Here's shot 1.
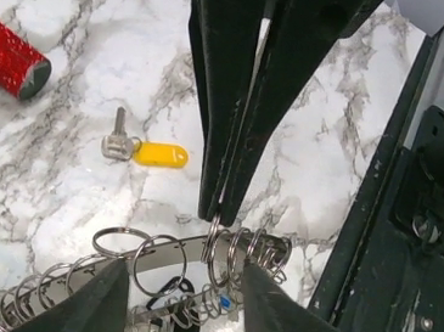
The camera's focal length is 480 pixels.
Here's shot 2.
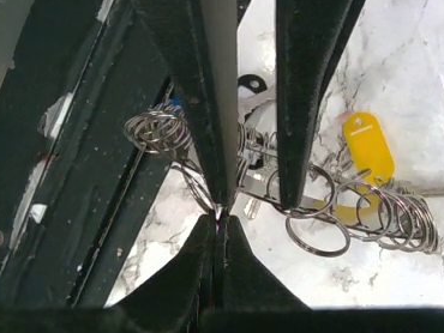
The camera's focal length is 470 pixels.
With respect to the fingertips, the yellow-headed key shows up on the right side of the frame.
